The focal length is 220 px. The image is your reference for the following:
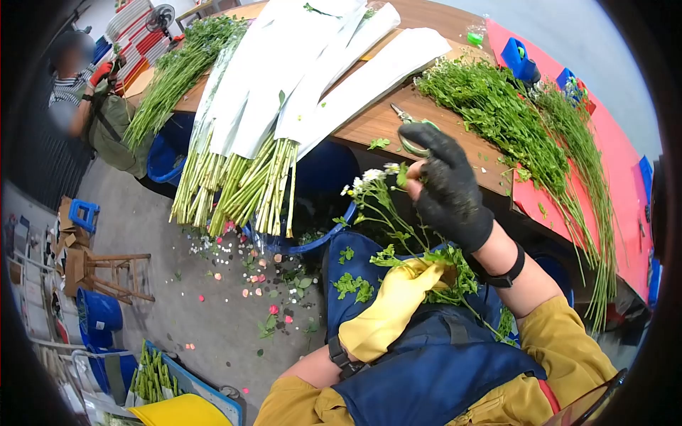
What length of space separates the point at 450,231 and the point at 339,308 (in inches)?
13.13

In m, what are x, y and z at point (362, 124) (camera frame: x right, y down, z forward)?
(0.060, -0.192, 0.456)

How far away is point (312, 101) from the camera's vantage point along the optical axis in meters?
0.430

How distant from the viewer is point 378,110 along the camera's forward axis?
466mm

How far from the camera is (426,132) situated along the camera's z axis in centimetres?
21.5

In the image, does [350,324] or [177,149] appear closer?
[350,324]

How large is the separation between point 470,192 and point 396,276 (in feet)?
0.574

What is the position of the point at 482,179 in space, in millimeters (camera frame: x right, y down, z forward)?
(303, -64, 372)

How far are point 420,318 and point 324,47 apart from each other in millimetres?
619

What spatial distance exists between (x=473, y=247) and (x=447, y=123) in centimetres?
34.0

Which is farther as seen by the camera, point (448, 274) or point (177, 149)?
point (177, 149)

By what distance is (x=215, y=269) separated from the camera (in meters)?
1.183

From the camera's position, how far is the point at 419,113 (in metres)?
0.449

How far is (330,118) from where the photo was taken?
1.420ft

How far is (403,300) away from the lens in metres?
0.272

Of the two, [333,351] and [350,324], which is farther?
[350,324]

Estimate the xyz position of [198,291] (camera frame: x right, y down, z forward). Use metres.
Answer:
(-0.890, 0.529, 1.143)

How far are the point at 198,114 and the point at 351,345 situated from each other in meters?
0.683

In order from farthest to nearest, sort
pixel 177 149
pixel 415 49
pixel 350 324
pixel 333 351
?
1. pixel 177 149
2. pixel 415 49
3. pixel 350 324
4. pixel 333 351

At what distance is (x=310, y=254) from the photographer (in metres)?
1.112

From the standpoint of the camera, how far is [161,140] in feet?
3.383

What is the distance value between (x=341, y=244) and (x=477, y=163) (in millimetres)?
388

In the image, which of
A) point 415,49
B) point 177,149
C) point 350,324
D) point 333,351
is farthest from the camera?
point 177,149
